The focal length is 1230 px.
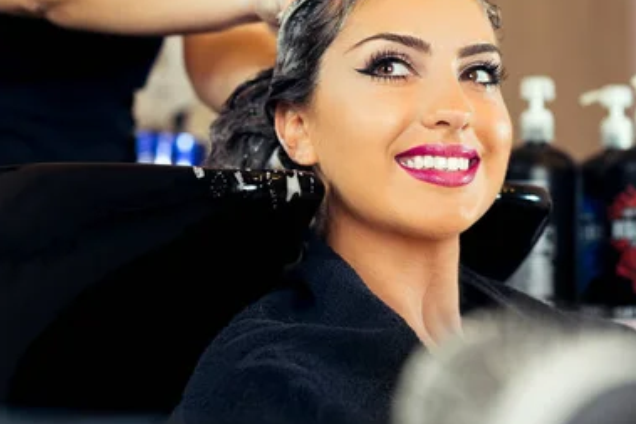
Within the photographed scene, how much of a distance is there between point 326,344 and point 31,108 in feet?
2.16

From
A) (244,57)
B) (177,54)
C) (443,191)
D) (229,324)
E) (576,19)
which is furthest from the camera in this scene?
(177,54)

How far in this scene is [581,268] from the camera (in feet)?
3.95

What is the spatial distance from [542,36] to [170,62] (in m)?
0.81

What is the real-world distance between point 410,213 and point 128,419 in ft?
1.76

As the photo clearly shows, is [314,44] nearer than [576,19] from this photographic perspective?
Yes

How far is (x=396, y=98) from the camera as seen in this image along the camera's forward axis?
0.80 meters

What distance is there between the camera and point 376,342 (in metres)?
0.68

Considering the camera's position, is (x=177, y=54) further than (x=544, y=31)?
Yes

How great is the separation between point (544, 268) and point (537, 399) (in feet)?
3.19

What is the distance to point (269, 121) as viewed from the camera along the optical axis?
0.89 m

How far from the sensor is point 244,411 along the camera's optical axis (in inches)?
22.2

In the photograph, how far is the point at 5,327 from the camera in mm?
603

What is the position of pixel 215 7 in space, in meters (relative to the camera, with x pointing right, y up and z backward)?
(-0.08, 0.15, -0.91)

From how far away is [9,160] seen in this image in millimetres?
1199

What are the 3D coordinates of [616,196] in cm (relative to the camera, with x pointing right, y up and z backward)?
(29, 1, -116)

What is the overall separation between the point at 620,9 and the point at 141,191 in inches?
63.2

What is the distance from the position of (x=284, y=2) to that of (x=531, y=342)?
0.63 meters

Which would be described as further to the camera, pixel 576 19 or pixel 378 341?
pixel 576 19

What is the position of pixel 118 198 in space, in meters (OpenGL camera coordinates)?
(-0.10, 0.01, -0.64)

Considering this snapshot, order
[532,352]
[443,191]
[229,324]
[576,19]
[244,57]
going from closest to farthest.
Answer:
[532,352]
[229,324]
[443,191]
[244,57]
[576,19]

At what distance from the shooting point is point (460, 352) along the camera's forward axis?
288mm

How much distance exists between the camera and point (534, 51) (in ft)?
7.02
